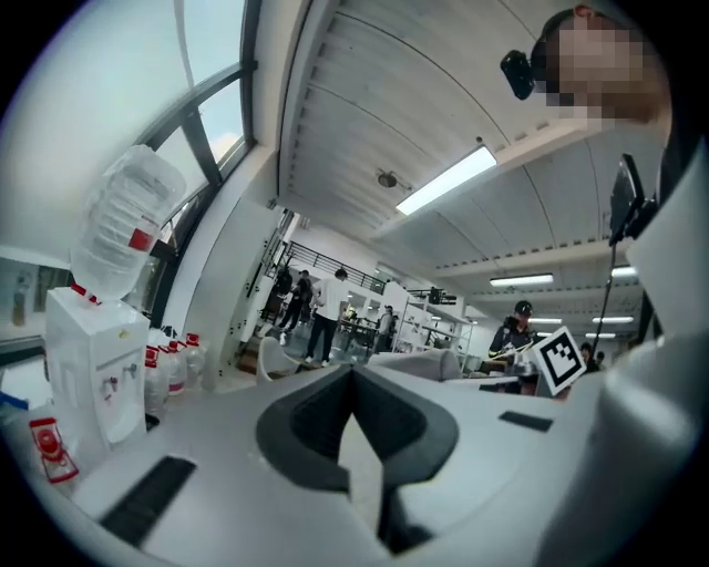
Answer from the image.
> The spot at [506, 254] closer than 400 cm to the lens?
Yes
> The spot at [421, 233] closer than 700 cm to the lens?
Yes
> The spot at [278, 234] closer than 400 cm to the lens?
Yes
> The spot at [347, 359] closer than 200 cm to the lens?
No
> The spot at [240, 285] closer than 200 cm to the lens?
Yes
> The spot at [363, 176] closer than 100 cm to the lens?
No
